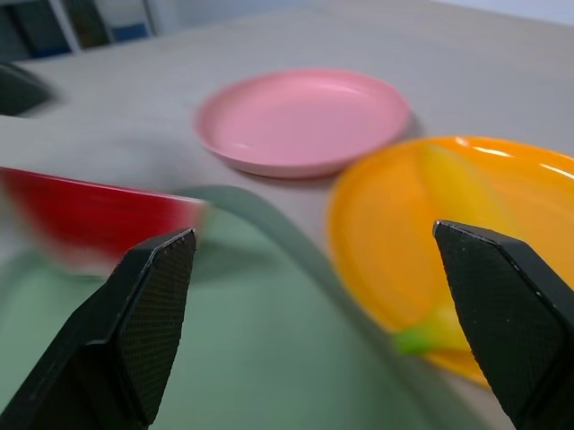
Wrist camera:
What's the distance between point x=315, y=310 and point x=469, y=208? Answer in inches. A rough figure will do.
4
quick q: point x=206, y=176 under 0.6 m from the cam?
yep
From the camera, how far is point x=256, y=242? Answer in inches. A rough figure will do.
9
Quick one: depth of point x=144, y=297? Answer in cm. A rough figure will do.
7
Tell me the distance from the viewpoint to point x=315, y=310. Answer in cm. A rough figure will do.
18
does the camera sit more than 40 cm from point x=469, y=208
nope
